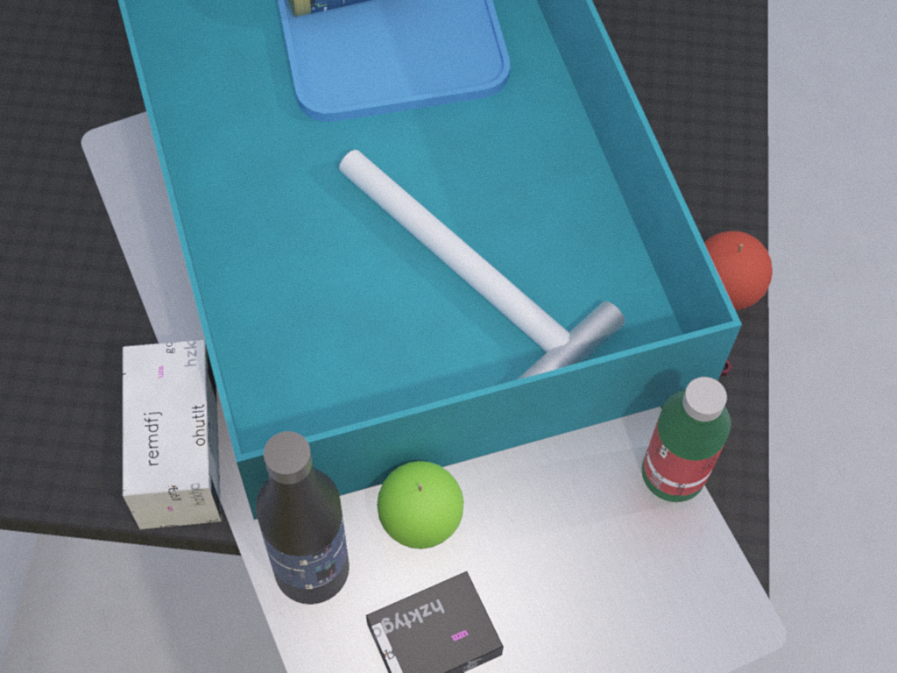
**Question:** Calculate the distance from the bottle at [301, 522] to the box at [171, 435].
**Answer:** 17.5 cm

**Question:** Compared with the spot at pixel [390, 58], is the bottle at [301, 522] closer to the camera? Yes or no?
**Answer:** yes

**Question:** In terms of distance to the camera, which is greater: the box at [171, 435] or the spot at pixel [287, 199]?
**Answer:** the spot at pixel [287, 199]

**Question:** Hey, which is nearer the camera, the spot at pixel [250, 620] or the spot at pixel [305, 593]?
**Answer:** the spot at pixel [305, 593]

